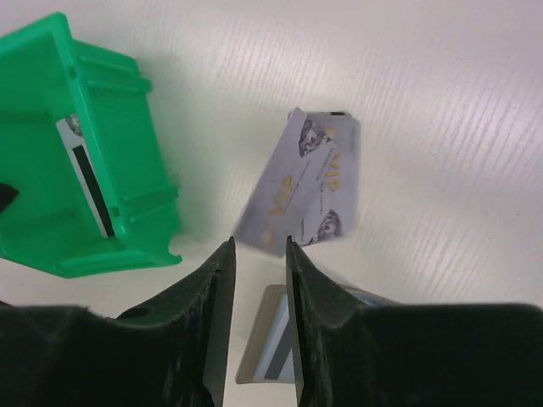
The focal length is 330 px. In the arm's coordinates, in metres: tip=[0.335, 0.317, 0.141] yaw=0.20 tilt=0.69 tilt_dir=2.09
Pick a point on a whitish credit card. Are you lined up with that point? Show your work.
Whitish credit card: at (331, 215)
Going straight down, the gripper lands at: (304, 196)
Error right in the image ≈ 0.022 m
Error up in the image ≈ -0.011 m
Image right, in the arm's axes = (cos(yaw), sin(yaw)) = (cos(0.20), sin(0.20)) = (0.980, 0.199)
Image up, in the arm's axes = (-sin(yaw), cos(yaw)) = (-0.199, 0.980)
Move = error right · image right + error up · image up = 0.022 · (0.980, 0.199) + (-0.011) · (-0.199, 0.980) = (0.024, -0.006) m
Goal = tip + move = (0.335, 0.317) + (0.024, -0.006) = (0.359, 0.311) m
Length of the move = √(0.024² + (-0.006)²) = 0.025 m
Lined up (within 0.02 m)? 0.025 ≥ 0.02, so no
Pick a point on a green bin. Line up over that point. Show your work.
Green bin: at (57, 78)
Going straight down, the gripper lands at: (304, 196)
Error right in the image ≈ -0.195 m
Error up in the image ≈ 0.095 m
Image right, in the arm's axes = (cos(yaw), sin(yaw)) = (cos(0.20), sin(0.20)) = (0.980, 0.199)
Image up, in the arm's axes = (-sin(yaw), cos(yaw)) = (-0.199, 0.980)
Move = error right · image right + error up · image up = -0.195 · (0.980, 0.199) + 0.095 · (-0.199, 0.980) = (-0.210, 0.054) m
Goal = tip + move = (0.335, 0.317) + (-0.210, 0.054) = (0.125, 0.371) m
Length of the move = √((-0.210)² + 0.054²) = 0.217 m
Lined up before moving (within 0.02 m)? 0.217 ≥ 0.02, so no
